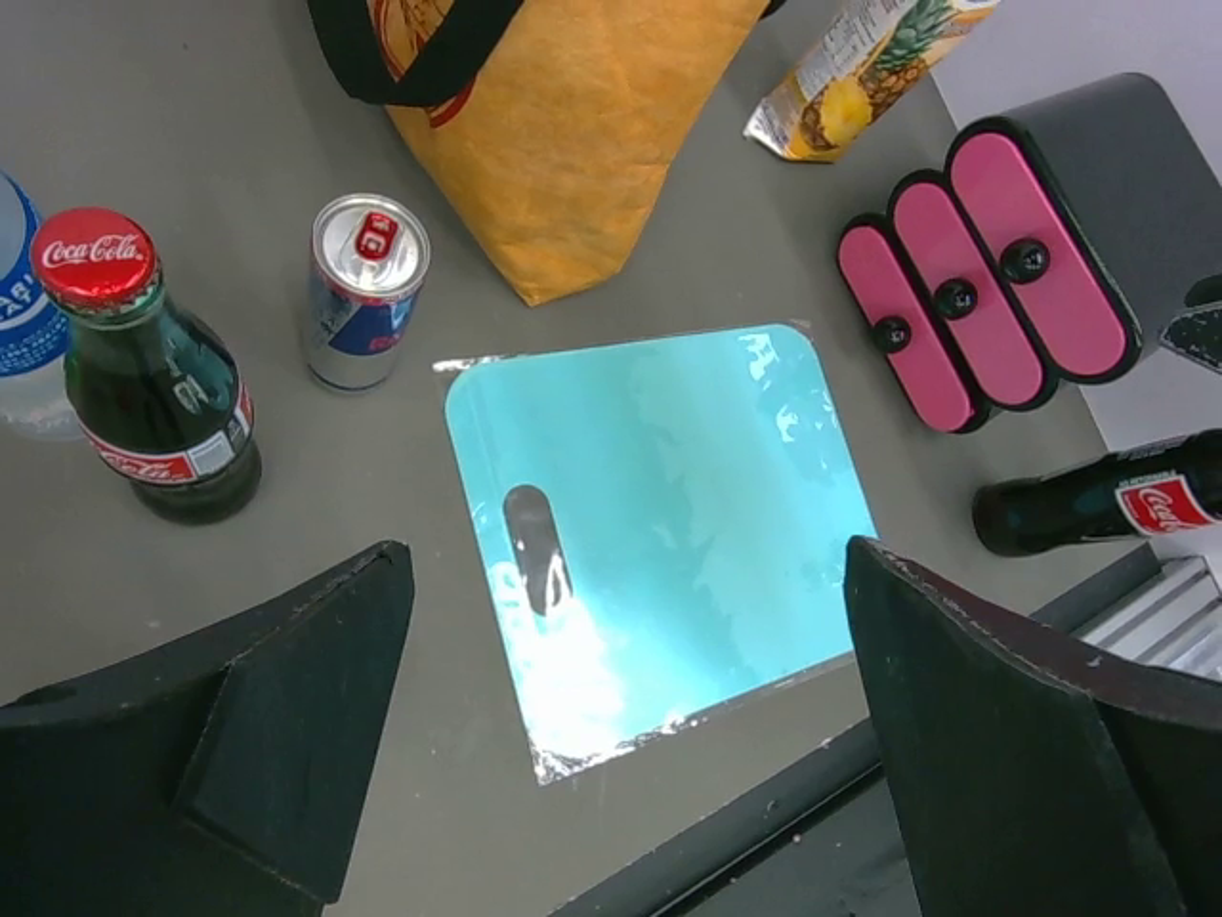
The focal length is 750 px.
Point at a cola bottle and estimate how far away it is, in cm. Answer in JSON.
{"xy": [159, 396], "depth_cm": 24.7}
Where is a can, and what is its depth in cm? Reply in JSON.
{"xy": [371, 243], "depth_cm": 33.6}
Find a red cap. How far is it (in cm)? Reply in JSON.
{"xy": [90, 256], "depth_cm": 18.8}
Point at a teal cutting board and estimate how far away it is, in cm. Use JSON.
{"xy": [663, 488], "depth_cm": 51.5}
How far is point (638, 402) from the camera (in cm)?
52.4
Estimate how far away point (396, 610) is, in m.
0.140
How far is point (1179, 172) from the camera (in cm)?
53.5
